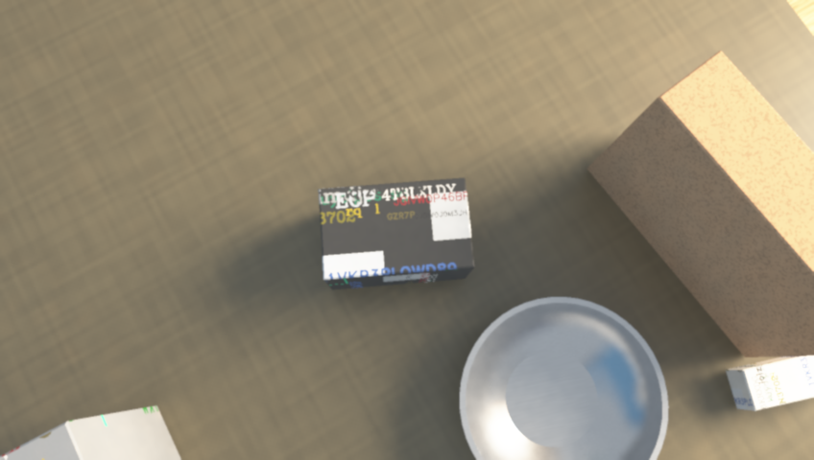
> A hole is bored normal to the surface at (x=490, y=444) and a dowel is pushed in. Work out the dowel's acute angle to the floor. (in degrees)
roughly 46°
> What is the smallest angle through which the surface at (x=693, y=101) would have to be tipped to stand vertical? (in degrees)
roughly 90°
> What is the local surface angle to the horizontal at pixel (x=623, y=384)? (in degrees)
roughly 38°
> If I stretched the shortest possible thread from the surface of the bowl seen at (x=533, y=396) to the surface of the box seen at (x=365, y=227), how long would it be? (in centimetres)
roughly 2.8 cm
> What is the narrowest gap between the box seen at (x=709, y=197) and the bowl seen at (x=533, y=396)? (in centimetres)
roughly 4.9 cm
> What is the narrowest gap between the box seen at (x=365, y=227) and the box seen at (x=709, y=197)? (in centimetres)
roughly 8.0 cm
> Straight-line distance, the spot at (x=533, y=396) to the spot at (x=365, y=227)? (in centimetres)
roughly 13.3 cm
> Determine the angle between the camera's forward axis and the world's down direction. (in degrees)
roughly 11°
